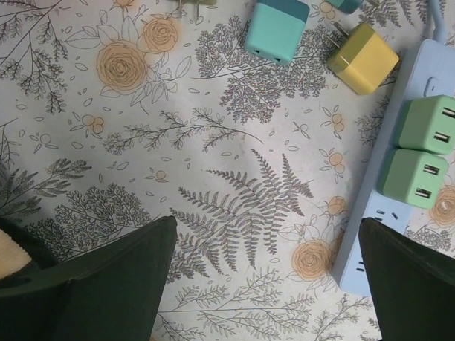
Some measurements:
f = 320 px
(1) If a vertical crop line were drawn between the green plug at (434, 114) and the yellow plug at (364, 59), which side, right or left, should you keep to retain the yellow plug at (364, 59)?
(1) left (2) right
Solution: 1
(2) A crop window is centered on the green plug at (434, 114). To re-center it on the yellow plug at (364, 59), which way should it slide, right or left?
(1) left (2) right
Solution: 1
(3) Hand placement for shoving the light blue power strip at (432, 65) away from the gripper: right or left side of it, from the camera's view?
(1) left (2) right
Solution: 1
